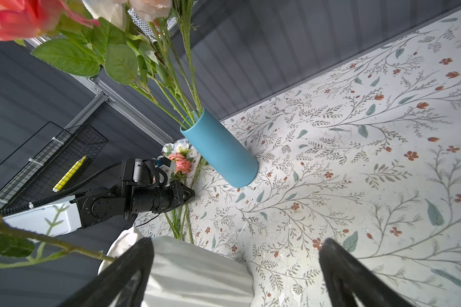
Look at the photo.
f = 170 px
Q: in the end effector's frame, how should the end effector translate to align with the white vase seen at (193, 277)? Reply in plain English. In the wrist camera view, aligning the jaws with the white vase seen at (193, 277) takes a move of 5.5cm to the left and 15.5cm down.
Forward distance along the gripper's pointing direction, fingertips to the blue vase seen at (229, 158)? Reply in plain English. Along the tool axis, the blue vase seen at (229, 158) sits beyond the tool tip by 29.0cm.
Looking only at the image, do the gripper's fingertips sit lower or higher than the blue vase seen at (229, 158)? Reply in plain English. The gripper's fingertips are lower in the image.
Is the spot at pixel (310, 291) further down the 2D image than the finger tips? Yes.
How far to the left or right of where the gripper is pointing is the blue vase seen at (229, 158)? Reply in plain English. Lining my fingers up with the blue vase seen at (229, 158) takes a sideways move of 1.3cm to the left.
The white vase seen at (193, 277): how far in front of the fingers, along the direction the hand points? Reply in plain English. The approach-axis offset between the TCP and the white vase seen at (193, 277) is 7.0cm.
